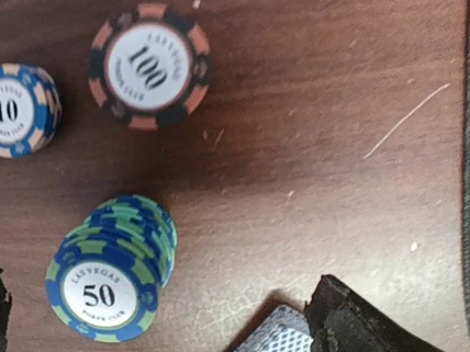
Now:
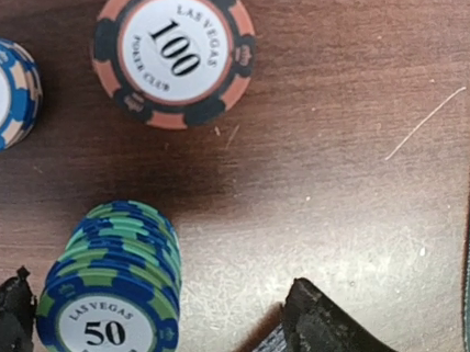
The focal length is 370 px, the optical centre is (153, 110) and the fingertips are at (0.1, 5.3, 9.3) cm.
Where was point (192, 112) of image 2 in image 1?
[163, 115]
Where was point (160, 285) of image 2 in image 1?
[143, 256]
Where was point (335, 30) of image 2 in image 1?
[308, 41]
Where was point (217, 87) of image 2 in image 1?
[181, 95]
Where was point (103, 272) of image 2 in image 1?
[96, 242]
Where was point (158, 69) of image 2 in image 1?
[135, 84]
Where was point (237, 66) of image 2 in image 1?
[196, 78]
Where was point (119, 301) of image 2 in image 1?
[109, 267]
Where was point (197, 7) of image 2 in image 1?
[163, 33]
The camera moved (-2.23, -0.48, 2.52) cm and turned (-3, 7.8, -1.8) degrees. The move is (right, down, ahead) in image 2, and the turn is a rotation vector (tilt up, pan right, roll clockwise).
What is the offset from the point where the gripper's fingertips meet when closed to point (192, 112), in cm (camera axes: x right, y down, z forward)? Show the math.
In image 1: (163, 115)
Lens distortion: small
Without the rotation = (163, 115) rotated by (3, -7.8, 1.8) degrees = (113, 95)
Shift in x = 113 - 192 = -79 px
Pixels from centre = 113 - 153 = -40 px
Depth = (focal length × move right - pixels from centre × move ahead) / shift = (370 × (-2.23) - (-40) × 2.52) / (-79) = (-825.1 - (-100.8)) / (-79) = -724.3 / (-79) = 9.2 cm
Right of the camera = (x - centre x) × depth / focal length = (192 - 153) × 9.2 / 370 = 1.0 cm
Down from the camera = (y - centre y) × depth / focal length = (112 - 110) × 9.2 / 370 = 0.0 cm
Offset = (right, down, depth) - fingertips = (1.0, 0.0, 9.2) - (0.1, 5.3, 9.3) = (0.9, -5.3, -0.1) cm
Between the fingers? no
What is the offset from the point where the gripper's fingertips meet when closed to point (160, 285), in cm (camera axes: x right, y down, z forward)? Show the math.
In image 1: (143, 256)
Lens distortion: large, but it has little effect on this depth
Without the rotation = (143, 256) rotated by (3, -7.8, 1.8) degrees = (88, 235)
Shift in x = 88 - 160 = -72 px
Pixels from centre = 88 - 153 = -65 px
Depth = (focal length × move right - pixels from centre × move ahead) / shift = (370 × (-2.23) - (-65) × 2.52) / (-72) = (-825.1 - (-163.8)) / (-72) = -661.3 / (-72) = 9.2 cm
Right of the camera ≈ 0.2 cm
Down from the camera ≈ 4.7 cm
Offset = (right, down, depth) - fingertips = (0.2, 4.7, 9.2) - (0.1, 5.3, 9.3) = (0.1, -0.6, -0.1) cm
Between the fingers? yes
